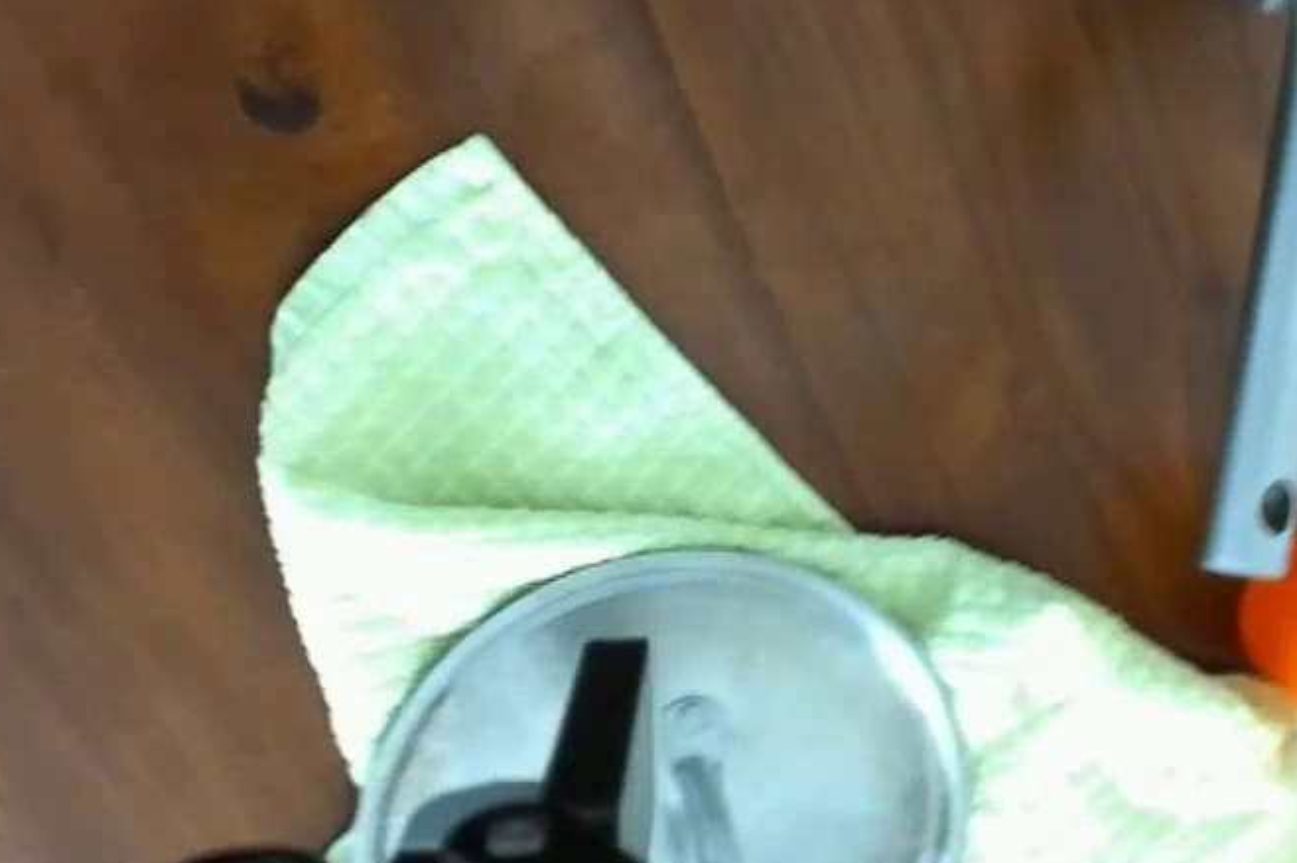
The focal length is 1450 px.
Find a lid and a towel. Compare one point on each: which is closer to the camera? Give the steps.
Lid: at (805, 712), depth ≈ 44.6 cm
Towel: at (489, 355), depth ≈ 40.1 cm
Depths: 40.1 < 44.6
Answer: towel
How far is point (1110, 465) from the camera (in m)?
0.486
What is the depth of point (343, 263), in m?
0.378
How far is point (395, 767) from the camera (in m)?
0.418
